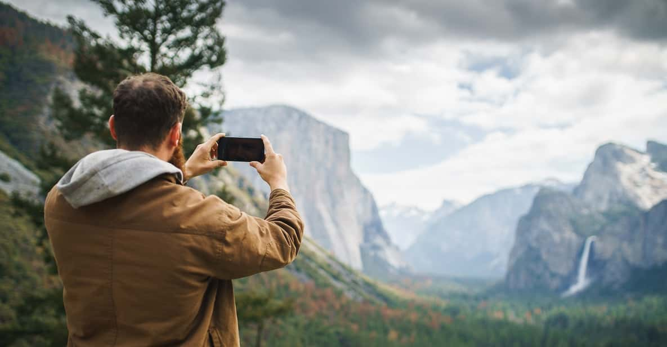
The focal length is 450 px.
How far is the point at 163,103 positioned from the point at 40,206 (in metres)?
14.4

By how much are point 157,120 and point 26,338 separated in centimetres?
2987

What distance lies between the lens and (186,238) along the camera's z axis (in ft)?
7.23

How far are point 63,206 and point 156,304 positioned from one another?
0.69 meters

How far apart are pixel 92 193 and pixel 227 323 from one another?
3.33ft

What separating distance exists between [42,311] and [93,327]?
1598 centimetres

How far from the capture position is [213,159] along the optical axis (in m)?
3.11

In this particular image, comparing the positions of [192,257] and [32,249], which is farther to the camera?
[32,249]

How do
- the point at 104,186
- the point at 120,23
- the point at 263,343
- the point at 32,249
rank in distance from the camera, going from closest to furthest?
the point at 104,186, the point at 120,23, the point at 32,249, the point at 263,343

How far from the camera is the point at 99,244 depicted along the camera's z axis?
7.30 feet

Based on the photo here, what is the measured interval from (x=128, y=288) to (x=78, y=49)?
14.4 m

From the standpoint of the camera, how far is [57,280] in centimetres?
3375

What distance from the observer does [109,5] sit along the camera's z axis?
13.7 metres

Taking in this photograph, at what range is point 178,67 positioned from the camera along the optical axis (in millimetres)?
14164

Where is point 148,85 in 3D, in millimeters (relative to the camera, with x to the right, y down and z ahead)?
(-962, -458, 2330)

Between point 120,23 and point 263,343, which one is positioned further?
point 263,343

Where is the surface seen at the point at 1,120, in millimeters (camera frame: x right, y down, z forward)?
(-44639, -7086, 60375)

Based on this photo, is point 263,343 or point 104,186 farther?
point 263,343

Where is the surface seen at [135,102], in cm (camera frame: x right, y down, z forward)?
(-102, -37, 231)

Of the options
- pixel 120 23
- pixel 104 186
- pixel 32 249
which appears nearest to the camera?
pixel 104 186

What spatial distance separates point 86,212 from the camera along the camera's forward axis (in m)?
2.22

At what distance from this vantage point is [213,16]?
14.4 m

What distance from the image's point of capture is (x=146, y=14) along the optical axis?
13.5 m
